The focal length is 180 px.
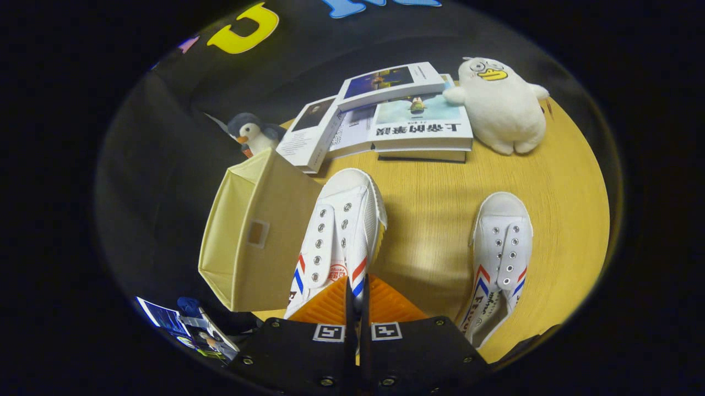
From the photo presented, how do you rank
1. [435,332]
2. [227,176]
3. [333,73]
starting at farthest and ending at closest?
1. [333,73]
2. [227,176]
3. [435,332]

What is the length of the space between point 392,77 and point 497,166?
1.036 feet

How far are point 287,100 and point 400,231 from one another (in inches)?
31.10

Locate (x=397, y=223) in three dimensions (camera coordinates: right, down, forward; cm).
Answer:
(6.7, 3.5, 29.6)

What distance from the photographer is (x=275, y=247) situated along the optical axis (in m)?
0.24

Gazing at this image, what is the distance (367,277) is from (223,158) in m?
1.21

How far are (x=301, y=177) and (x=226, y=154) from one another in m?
1.01

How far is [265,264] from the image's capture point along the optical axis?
0.21 m

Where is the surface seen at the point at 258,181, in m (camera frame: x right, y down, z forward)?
(-0.131, -0.035, 0.212)

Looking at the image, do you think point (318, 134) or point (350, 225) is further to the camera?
point (318, 134)

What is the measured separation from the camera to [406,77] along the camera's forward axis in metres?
0.29

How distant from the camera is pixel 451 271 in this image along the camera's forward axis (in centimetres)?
22.6

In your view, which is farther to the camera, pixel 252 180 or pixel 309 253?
pixel 252 180

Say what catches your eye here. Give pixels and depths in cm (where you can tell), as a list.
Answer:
- small penguin plush (252, 133): 42.0 cm
- white duck plush toy (501, 104)
- pale yellow fabric storage box (250, 234): 19.7 cm

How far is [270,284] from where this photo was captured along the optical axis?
0.717 ft

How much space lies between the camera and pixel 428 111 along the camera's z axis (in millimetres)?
259

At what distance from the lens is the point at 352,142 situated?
37.6 centimetres

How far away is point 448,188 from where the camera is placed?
27.2 cm
